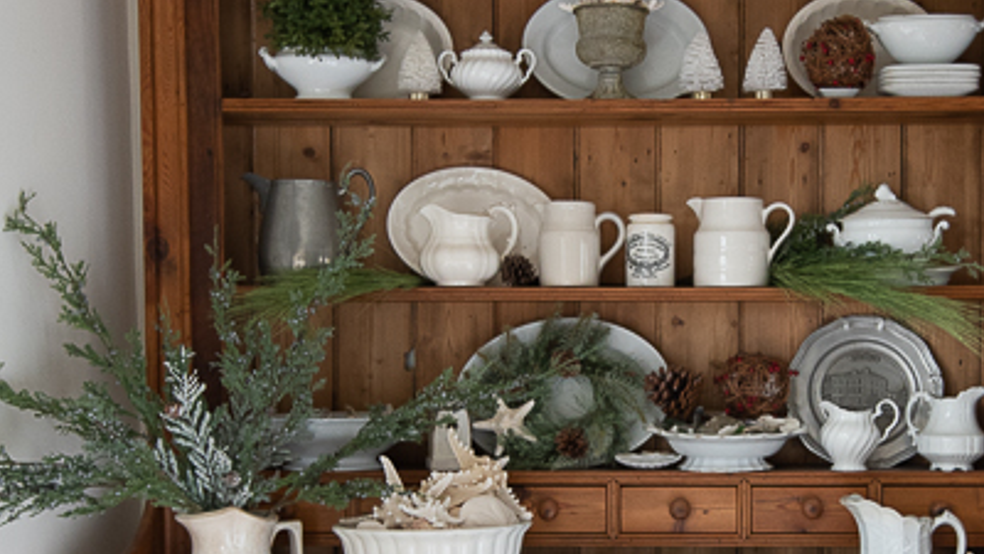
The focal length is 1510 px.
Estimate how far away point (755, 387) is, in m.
2.479
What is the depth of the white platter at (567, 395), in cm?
254.3
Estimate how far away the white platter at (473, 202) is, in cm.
255.5
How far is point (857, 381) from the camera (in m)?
2.543
